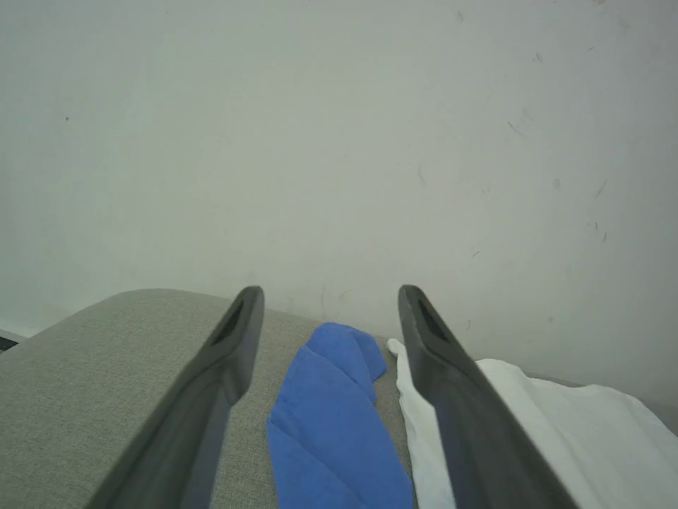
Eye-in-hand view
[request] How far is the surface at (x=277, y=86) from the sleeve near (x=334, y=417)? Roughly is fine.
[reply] 45 centimetres or so.
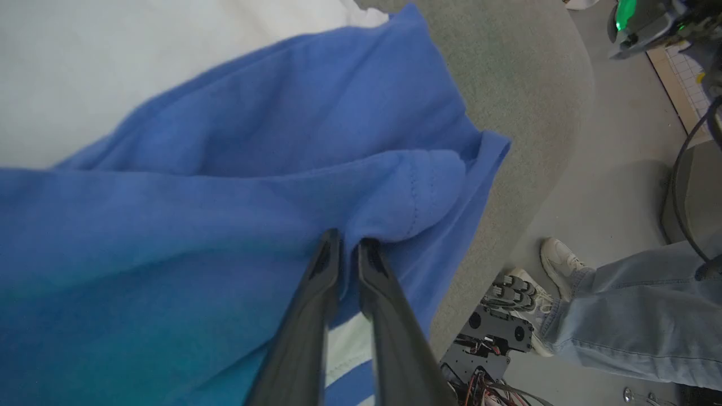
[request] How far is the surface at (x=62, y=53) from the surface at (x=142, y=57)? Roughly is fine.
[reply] 2 centimetres or so.
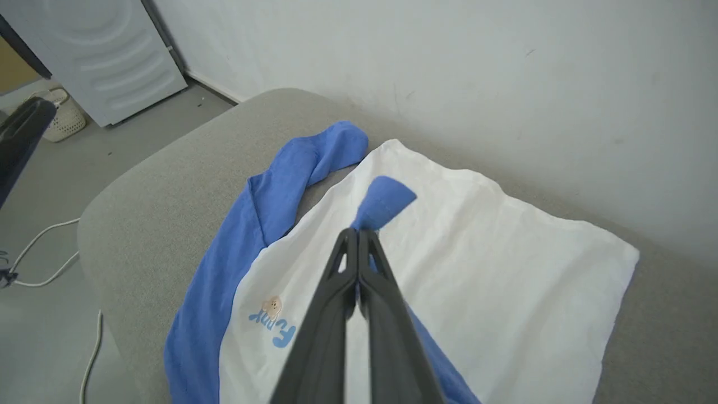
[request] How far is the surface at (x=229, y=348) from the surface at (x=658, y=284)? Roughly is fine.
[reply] 42 centimetres or so.
